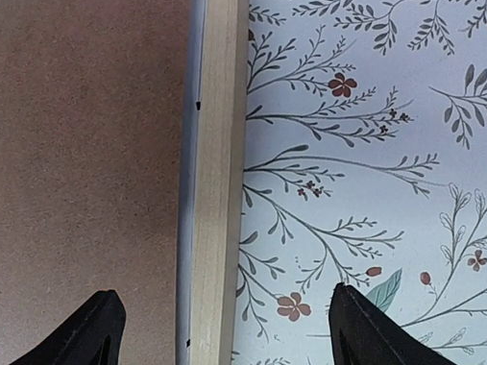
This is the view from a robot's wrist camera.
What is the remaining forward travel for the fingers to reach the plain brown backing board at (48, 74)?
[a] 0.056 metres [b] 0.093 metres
b
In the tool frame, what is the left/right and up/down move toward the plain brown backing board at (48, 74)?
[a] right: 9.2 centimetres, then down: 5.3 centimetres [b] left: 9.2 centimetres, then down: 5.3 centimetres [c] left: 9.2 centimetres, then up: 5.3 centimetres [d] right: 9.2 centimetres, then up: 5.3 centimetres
c
